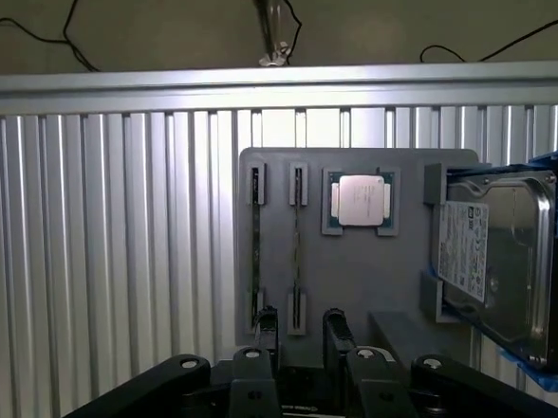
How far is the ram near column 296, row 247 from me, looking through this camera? 32.4 centimetres.
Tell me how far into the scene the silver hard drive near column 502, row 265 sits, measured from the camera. 21.1 centimetres.
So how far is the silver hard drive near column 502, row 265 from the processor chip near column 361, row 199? 12.3 centimetres.
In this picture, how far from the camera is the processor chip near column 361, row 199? 31.2 centimetres.
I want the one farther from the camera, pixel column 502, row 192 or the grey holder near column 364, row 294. The grey holder near column 364, row 294.
